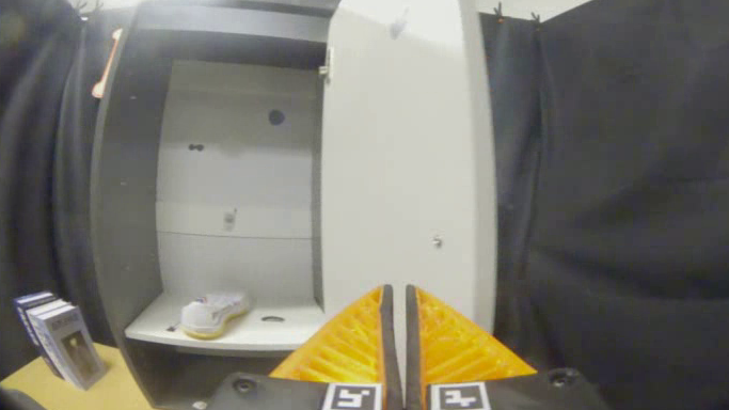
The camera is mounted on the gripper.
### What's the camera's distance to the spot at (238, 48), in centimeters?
Estimated at 56.8 cm.

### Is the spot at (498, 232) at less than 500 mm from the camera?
No.

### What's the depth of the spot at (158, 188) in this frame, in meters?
Approximately 0.658 m.

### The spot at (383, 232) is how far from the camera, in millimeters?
I'd estimate 300 mm.

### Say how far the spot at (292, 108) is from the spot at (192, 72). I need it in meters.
Estimated: 0.261 m.

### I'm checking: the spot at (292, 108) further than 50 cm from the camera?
Yes.

